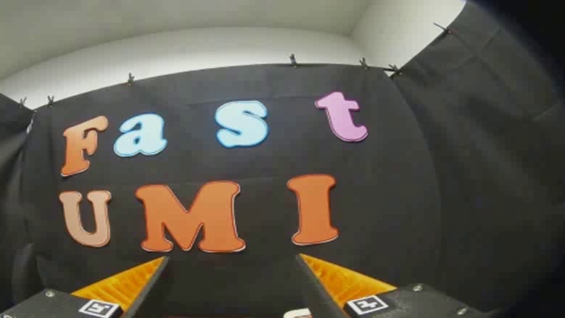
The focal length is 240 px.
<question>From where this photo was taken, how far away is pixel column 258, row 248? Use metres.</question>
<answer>That's 0.709 metres.</answer>
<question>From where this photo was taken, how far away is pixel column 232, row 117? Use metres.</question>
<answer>That's 0.861 metres.</answer>
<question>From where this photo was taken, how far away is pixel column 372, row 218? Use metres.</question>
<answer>That's 0.814 metres.</answer>
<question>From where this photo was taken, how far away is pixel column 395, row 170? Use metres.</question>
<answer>That's 0.915 metres.</answer>
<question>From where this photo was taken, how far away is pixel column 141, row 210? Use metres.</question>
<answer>That's 0.696 metres.</answer>
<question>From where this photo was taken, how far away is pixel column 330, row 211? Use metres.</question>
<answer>That's 0.793 metres.</answer>
